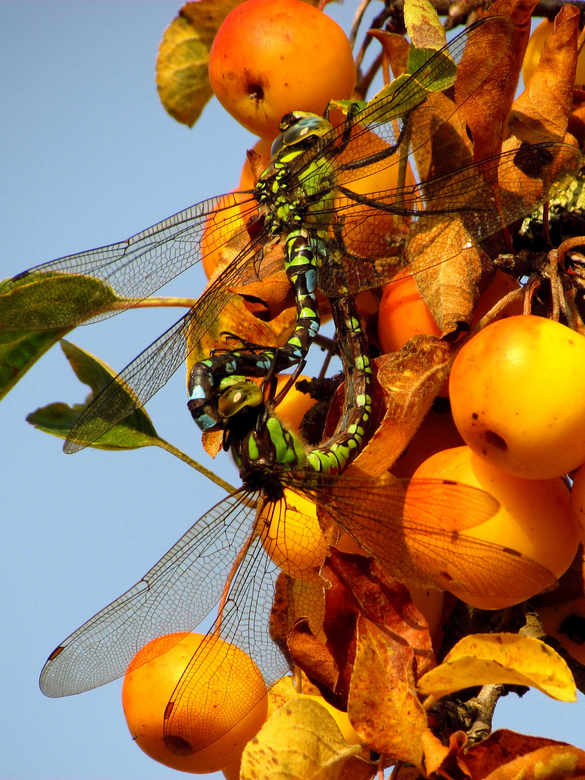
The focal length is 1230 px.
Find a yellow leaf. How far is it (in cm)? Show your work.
Pixel: (500, 668)
Edge pixels: (419, 680), (567, 666)
Size in the image = √((567 − 419)² + (680 − 666)²) = 149 px
Real size ≈ 2.2 cm
Distance = focal length × real size ÷ size in the image = 1230 × 2.2 ÷ 149 = 18.2 cm
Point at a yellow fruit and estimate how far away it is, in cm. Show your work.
Pixel: (514, 518)
Edge pixels: (436, 453), (565, 570)
Size in the image = √((565 − 436)² + (570 − 453)²) = 174 px
Real size ≈ 2.8 cm
Distance = focal length × real size ÷ size in the image = 1230 × 2.8 ÷ 174 = 19.8 cm
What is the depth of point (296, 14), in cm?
24.4
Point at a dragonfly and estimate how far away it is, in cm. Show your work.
Pixel: (250, 568)
Edge pixels: (44, 669), (480, 490)
Size in the image = √((480 − 44)² + (669 − 490)²) = 471 px
Real size ≈ 8.4 cm
Distance = focal length × real size ÷ size in the image = 1230 × 8.4 ÷ 471 = 21.9 cm
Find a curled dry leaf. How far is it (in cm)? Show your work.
Pixel: (377, 653)
Edge pixels: (350, 554), (403, 760)
Size in the image = √((403 − 350)² + (760 − 554)²) = 213 px
Real size ≈ 3.4 cm
Distance = focal length × real size ÷ size in the image = 1230 × 3.4 ÷ 213 = 19.6 cm
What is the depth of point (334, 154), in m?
0.245
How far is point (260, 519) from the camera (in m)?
0.221
